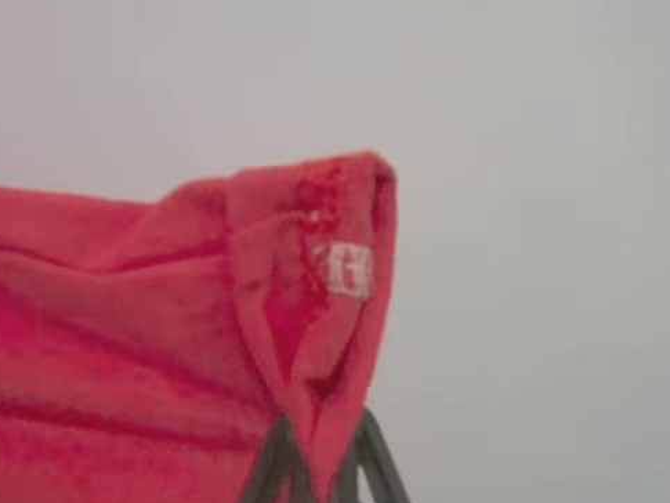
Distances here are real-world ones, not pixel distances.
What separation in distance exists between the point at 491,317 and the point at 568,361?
0.046 m

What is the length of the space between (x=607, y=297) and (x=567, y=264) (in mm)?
26

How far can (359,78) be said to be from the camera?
261 mm

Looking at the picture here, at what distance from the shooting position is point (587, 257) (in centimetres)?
29.7

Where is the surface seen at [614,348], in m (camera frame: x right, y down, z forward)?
(0.127, 0.045, 0.315)

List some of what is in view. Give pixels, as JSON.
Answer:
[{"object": "small white label", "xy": [347, 270]}]

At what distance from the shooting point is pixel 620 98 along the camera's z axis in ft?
0.938

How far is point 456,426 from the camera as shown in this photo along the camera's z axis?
32.3 centimetres

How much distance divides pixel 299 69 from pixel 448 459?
19.6 cm

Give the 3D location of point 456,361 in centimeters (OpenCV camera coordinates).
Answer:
(5.5, 5.0, 31.0)

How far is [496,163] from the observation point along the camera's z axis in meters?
0.278

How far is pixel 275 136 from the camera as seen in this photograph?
10.51 inches

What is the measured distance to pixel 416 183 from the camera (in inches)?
10.99

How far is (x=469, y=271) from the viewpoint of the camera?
0.294 meters

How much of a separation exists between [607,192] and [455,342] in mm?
89
